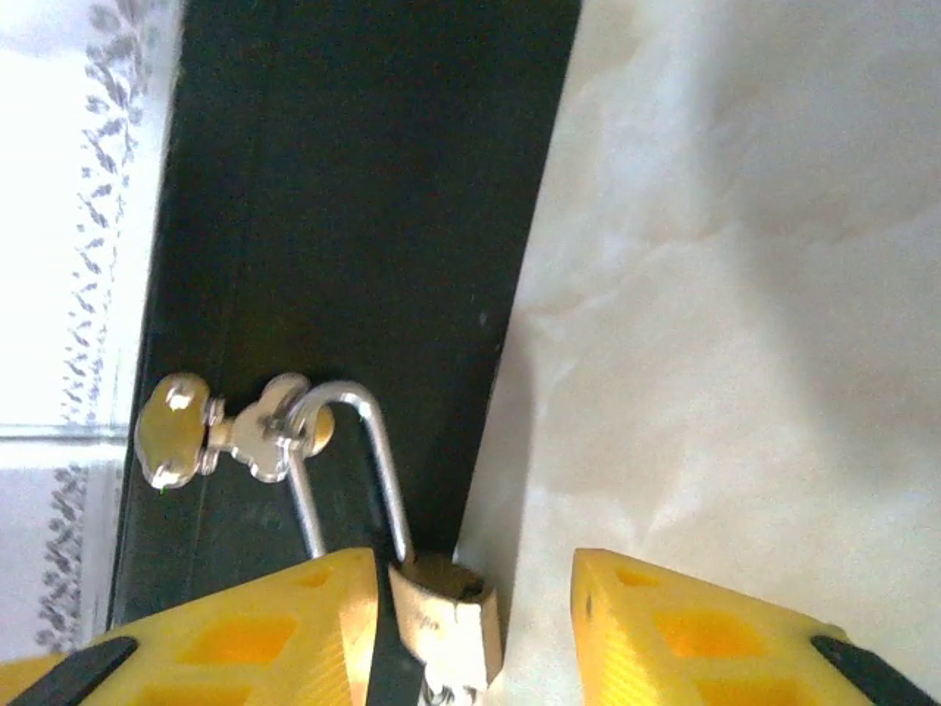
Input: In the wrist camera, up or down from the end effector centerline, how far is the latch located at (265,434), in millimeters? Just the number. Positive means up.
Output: +6
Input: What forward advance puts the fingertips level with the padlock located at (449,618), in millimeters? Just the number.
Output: 30
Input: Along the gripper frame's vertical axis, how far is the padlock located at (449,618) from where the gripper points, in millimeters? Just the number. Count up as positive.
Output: -45
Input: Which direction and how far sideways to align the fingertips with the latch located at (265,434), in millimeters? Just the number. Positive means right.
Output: -43
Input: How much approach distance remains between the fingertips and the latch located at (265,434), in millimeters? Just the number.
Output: 33
